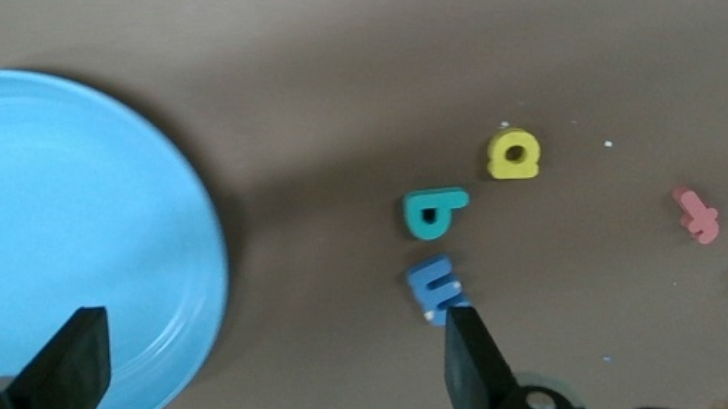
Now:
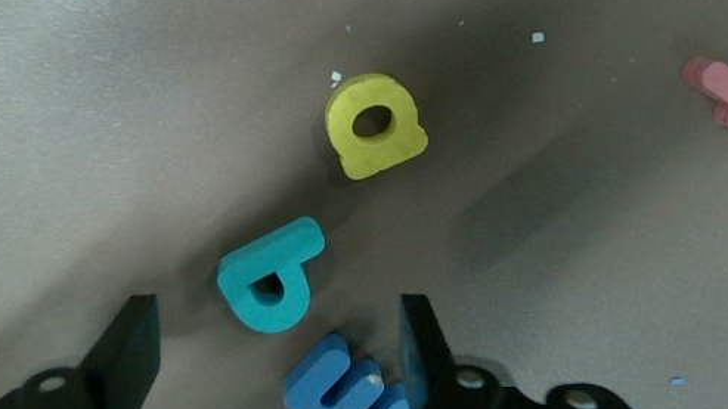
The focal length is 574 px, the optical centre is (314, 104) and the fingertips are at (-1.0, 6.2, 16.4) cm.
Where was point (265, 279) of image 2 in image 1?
[429, 210]
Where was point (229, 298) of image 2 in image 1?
[406, 212]
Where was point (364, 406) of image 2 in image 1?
[446, 297]
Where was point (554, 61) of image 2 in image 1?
[611, 159]
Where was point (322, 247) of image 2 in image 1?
[464, 205]
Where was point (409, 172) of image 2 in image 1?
[521, 185]
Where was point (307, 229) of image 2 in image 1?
[461, 193]
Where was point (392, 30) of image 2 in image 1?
[541, 112]
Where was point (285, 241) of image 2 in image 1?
[447, 194]
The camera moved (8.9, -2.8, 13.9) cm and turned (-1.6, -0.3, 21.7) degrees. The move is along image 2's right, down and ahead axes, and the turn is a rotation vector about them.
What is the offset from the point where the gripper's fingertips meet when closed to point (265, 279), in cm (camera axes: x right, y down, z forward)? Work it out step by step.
Match in image 1: (429, 210)
Lens distortion: small
Corrected for the turn = (429, 210) rotated by (1.6, 0.3, -21.7) degrees = (460, 144)
Disparity in x = 460 - 265 = 195 px
Pixels from centre = 460 - 314 = 146 px
Depth = (focal length × move right - pixels from centre × move ahead) / disparity = (574 × 8.9 - 146 × 13.9) / 195 = (5108.6 - 2029.4) / 195 = 3079.2 / 195 = 15.8 cm
Right of the camera = (x - centre x) × depth / focal length = (265 - 314) × 15.8 / 574 = -1.3 cm
Down from the camera = (y - centre y) × depth / focal length = (279 - 104) × 15.8 / 574 = 4.8 cm
From the fingertips = (right, down, depth) - fingertips = (-1.3, 4.8, 15.8) - (-1.0, 6.2, 16.4) = (-0.3, -1.4, -0.6) cm
Between the fingers? maybe
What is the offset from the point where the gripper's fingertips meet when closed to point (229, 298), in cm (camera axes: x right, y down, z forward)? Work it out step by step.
Match in image 1: (406, 212)
Lens distortion: small
Corrected for the turn = (406, 212) rotated by (1.6, 0.3, -21.7) degrees = (439, 154)
Disparity in x = 439 - 229 = 210 px
Pixels from centre = 439 - 314 = 125 px
Depth = (focal length × move right - pixels from centre × move ahead) / disparity = (574 × 8.9 - 125 × 13.9) / 210 = (5108.6 - 1737.5) / 210 = 3371.1 / 210 = 16.1 cm
Right of the camera = (x - centre x) × depth / focal length = (229 - 314) × 16.1 / 574 = -2.4 cm
Down from the camera = (y - centre y) × depth / focal length = (298 - 104) × 16.1 / 574 = 5.4 cm
From the fingertips = (right, down, depth) - fingertips = (-2.4, 5.4, 16.1) - (-1.0, 6.2, 16.4) = (-1.4, -0.8, -0.3) cm
Between the fingers? yes
